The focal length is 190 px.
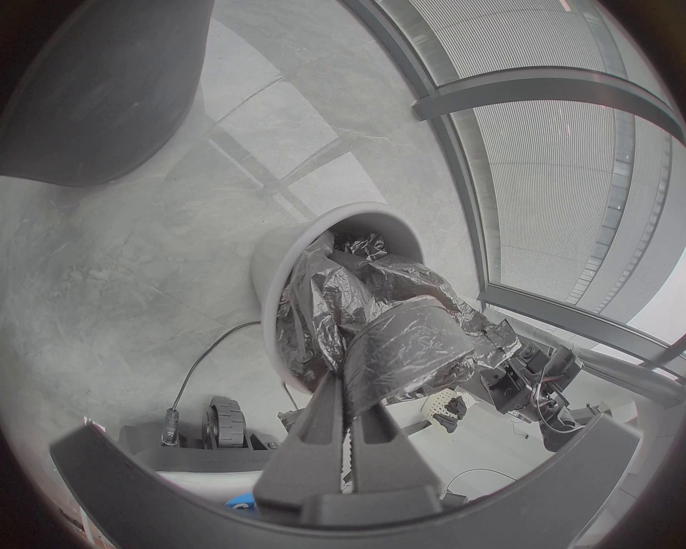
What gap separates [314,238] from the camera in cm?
13.9

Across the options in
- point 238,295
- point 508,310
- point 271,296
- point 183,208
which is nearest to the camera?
point 271,296

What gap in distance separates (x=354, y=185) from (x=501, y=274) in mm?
1408

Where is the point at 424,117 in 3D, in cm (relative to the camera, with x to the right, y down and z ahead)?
(29.3, -55.6, 50.0)

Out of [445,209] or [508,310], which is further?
[508,310]

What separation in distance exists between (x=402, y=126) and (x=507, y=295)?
4.901ft

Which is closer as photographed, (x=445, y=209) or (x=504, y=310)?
(x=445, y=209)

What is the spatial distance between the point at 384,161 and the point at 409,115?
0.770ft

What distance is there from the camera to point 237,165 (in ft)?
0.920

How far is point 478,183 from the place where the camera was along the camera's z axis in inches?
28.49

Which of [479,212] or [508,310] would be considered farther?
[508,310]

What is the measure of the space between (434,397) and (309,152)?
1.703 metres

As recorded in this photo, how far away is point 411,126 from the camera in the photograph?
498 mm

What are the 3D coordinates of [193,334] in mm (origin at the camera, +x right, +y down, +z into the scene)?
(-295, 117, 298)

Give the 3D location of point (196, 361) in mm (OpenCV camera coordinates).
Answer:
(-307, 183, 306)

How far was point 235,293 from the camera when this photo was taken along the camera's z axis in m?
0.336

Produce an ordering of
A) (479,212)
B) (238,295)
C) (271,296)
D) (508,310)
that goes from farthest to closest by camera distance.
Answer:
1. (508,310)
2. (479,212)
3. (238,295)
4. (271,296)

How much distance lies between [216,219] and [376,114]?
487 millimetres

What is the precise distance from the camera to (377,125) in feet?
1.393

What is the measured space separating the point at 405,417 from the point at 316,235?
1496 millimetres

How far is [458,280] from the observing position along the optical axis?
0.978m

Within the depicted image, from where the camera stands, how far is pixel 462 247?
35.97 inches

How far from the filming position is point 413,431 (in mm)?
1204
